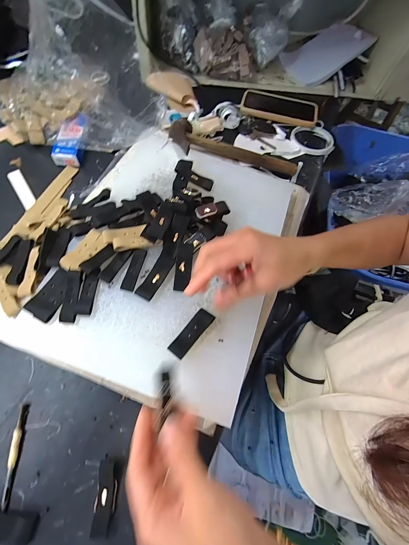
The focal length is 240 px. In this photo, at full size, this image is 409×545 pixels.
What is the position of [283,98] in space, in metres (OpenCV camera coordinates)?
(0.184, -0.404, 0.568)

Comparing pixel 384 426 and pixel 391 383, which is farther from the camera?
pixel 391 383

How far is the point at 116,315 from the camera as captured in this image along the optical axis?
28.5 cm

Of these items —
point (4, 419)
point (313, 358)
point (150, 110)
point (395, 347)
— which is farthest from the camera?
point (150, 110)

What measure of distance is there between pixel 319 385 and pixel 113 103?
1.835 feet

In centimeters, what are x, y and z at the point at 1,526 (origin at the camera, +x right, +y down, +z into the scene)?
(-19.2, 24.0, 23.1)

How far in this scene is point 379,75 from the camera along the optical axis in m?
0.568

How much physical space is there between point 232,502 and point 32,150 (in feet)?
1.855

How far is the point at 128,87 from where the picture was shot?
39.6 cm

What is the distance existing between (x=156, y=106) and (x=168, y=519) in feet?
1.629

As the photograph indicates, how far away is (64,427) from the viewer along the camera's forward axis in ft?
0.895

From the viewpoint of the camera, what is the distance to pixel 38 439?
0.267 metres

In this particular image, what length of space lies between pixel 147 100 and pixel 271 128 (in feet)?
0.867

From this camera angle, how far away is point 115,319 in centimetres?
28.3

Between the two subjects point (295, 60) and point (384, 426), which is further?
point (295, 60)

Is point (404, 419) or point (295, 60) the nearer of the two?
point (404, 419)

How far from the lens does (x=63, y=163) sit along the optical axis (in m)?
0.421

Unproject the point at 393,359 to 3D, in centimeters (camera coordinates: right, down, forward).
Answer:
(17.7, 8.1, 23.0)

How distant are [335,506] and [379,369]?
0.223m

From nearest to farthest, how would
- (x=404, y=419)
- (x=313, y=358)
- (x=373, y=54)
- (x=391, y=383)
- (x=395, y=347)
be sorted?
(x=404, y=419) < (x=391, y=383) < (x=395, y=347) < (x=313, y=358) < (x=373, y=54)

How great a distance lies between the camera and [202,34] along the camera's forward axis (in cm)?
50.4

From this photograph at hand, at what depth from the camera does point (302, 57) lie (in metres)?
0.621

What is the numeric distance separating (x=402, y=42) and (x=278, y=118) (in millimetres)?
304
